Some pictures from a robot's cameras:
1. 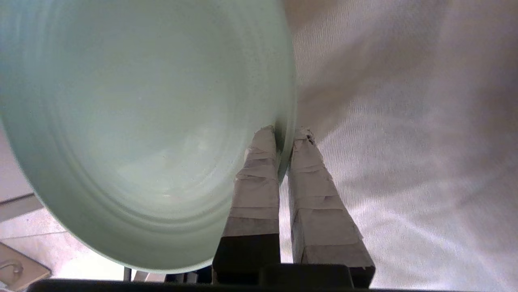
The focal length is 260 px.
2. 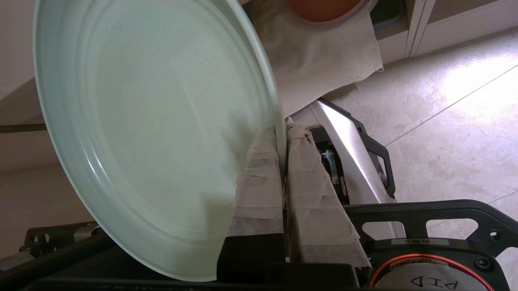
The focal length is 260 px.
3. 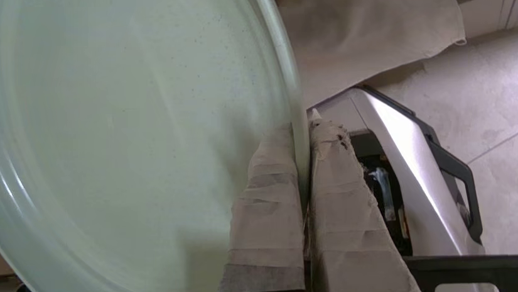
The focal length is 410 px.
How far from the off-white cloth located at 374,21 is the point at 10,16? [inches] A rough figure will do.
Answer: It's about 20 in.
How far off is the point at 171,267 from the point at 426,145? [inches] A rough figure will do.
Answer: It comes to 29 in.
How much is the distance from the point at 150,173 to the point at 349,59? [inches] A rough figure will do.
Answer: ~22 in
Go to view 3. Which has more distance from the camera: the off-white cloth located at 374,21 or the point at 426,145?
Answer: The point at 426,145 is deeper.
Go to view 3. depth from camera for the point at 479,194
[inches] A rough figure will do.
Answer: 38 in from the camera.
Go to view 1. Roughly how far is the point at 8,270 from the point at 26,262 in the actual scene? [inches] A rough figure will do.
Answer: Looks like 2 in.
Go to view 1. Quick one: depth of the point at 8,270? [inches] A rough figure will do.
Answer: Depth: 38 in.
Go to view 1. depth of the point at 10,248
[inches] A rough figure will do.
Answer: About 41 in from the camera.
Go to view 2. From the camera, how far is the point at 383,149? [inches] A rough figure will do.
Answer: Roughly 31 in.
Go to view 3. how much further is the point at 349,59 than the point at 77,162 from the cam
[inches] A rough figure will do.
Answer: That's about 19 in.
